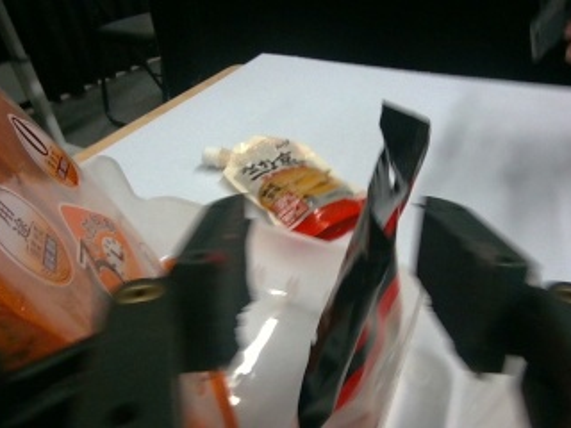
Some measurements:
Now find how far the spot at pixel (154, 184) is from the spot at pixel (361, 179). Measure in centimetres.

About 19.9 centimetres apart.

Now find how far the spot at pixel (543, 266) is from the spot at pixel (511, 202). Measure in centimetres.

About 7.9 centimetres apart.

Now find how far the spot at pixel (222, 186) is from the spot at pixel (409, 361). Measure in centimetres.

About 22.7 centimetres apart.

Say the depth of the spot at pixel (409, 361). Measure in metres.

It's roughly 0.219 metres from the lens.

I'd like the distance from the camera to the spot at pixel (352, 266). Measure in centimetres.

Somewhere near 9.8 centimetres.

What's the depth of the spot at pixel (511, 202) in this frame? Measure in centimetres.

Estimated at 33.4 centimetres.

